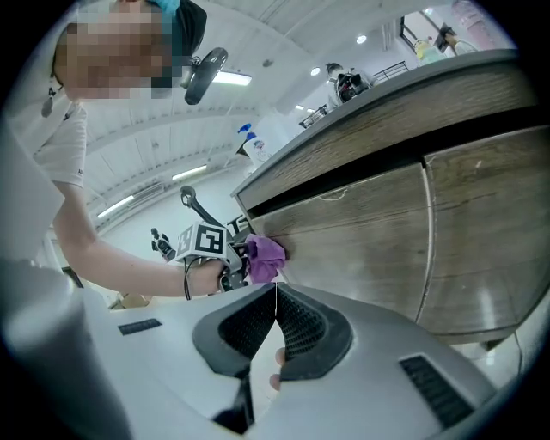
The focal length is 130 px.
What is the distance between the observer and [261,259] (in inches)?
12.72

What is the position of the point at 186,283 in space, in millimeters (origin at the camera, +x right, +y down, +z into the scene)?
(-156, 109, 187)

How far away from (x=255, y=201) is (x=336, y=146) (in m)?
0.214

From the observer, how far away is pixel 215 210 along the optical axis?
461.8 centimetres

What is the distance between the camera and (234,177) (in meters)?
5.217

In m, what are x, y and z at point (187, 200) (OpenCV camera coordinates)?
(-0.771, -0.173, 1.008)

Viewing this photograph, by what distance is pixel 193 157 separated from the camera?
324.7 centimetres

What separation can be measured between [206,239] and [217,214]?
489.7 cm

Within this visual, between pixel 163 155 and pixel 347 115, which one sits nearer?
pixel 347 115

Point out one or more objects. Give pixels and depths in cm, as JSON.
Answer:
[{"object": "cabinet door", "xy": [361, 236], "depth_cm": 18.8}]

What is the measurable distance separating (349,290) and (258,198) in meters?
0.304

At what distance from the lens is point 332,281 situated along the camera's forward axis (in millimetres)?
283

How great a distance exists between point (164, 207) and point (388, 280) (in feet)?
16.991

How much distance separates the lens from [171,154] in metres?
2.579

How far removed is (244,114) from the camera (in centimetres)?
259.1

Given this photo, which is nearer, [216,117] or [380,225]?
[380,225]

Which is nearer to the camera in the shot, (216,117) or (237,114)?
(216,117)

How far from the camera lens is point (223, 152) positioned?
3.879m
